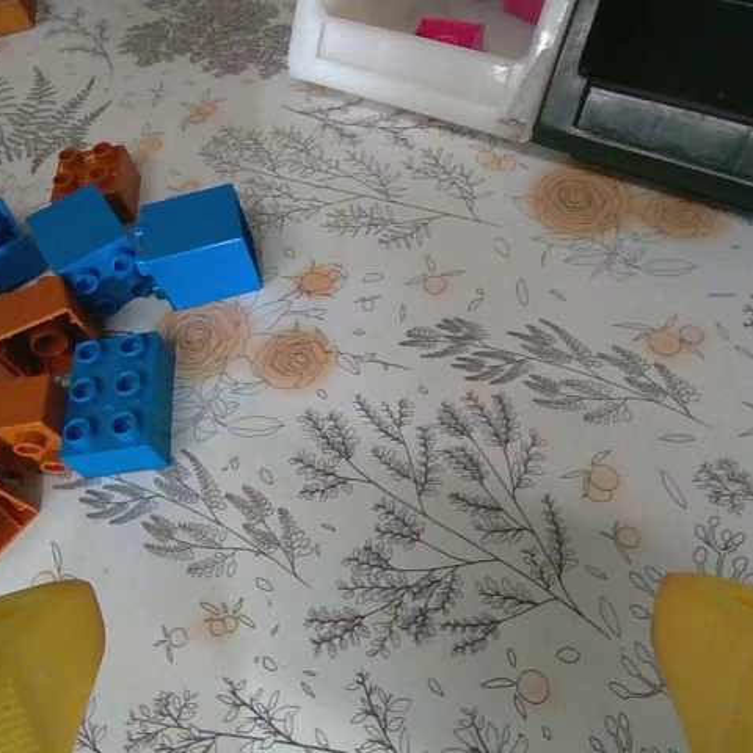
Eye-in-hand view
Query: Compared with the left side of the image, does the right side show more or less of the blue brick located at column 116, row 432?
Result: Less.
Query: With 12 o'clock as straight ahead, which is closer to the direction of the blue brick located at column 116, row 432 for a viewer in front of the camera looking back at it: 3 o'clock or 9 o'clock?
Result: 3 o'clock.
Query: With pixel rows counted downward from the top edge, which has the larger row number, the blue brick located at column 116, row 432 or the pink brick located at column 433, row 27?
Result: The blue brick.
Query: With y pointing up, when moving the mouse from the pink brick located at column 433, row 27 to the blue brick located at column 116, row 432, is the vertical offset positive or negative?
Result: Negative.
